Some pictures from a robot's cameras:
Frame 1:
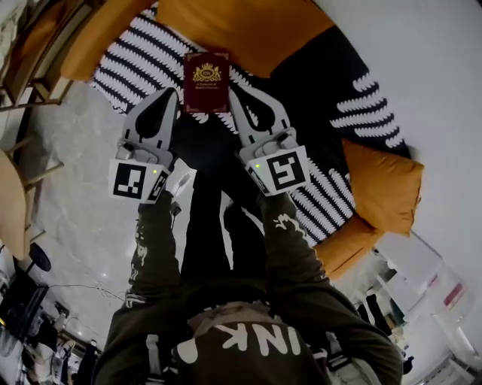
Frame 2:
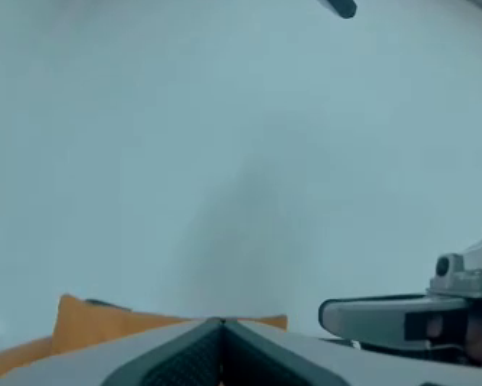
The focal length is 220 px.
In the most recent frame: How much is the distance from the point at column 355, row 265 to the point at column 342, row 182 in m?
0.240 m
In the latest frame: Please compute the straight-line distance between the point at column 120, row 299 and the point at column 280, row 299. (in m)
0.451 m
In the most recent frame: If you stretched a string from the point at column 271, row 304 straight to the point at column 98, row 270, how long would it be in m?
0.509 m
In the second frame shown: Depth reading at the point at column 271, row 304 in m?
0.542 m
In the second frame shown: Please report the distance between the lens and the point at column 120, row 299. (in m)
0.520 m
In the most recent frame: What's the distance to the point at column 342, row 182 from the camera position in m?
0.626 m
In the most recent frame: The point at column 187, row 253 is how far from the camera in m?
0.565 m
